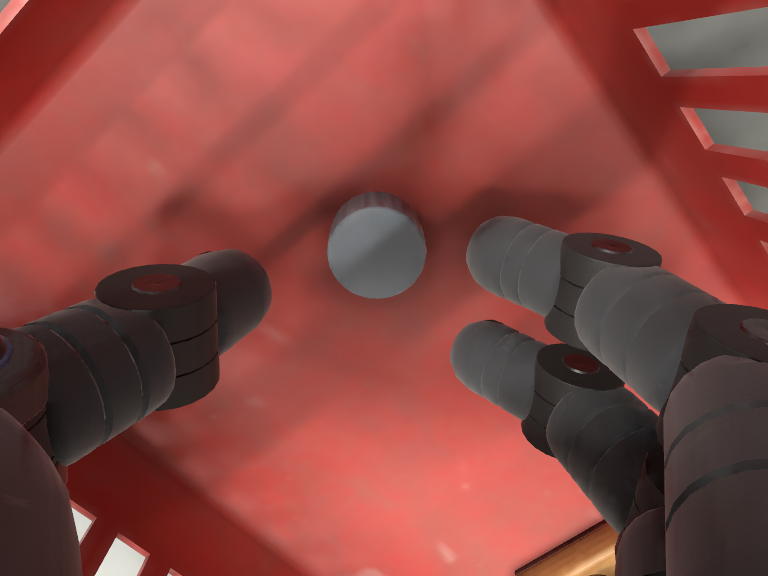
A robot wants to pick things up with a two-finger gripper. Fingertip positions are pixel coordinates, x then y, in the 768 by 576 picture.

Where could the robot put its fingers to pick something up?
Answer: [[297, 241], [455, 236]]

